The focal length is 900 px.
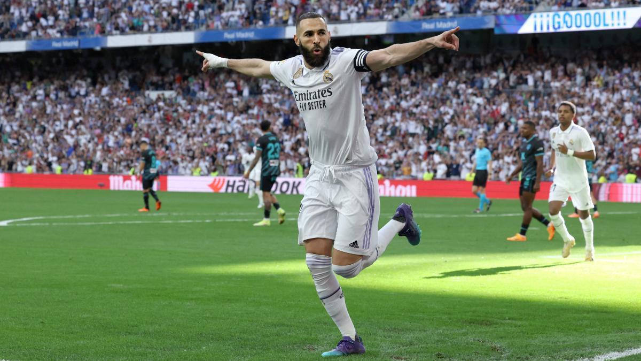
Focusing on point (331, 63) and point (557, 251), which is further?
point (557, 251)

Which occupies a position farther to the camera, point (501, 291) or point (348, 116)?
point (501, 291)

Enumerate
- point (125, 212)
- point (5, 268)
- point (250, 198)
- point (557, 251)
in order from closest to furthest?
point (5, 268)
point (557, 251)
point (125, 212)
point (250, 198)

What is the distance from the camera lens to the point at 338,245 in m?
6.45

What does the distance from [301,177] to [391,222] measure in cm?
3180

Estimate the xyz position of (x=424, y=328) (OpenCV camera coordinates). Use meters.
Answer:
(0.85, 1.20, 7.31)

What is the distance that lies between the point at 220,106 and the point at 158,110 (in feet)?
12.9

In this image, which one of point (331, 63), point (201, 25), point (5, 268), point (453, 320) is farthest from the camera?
point (201, 25)

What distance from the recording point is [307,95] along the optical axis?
257 inches

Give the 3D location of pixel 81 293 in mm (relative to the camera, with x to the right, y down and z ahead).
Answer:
(-2435, 1156, 9195)

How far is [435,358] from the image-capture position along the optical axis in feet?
20.0

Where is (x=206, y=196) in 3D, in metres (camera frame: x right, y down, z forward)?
(-4.44, 0.63, 35.22)

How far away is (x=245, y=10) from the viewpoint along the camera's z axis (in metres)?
45.7

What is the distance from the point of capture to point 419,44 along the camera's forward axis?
5848mm

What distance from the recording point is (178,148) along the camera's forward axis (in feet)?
148

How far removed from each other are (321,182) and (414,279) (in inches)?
175

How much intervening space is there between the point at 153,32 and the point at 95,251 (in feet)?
114

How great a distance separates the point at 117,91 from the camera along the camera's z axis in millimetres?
50656

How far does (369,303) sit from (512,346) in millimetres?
2430

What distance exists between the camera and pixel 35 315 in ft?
25.7

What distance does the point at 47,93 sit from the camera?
52125 millimetres

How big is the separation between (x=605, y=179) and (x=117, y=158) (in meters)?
24.6

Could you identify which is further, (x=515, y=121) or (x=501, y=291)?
(x=515, y=121)
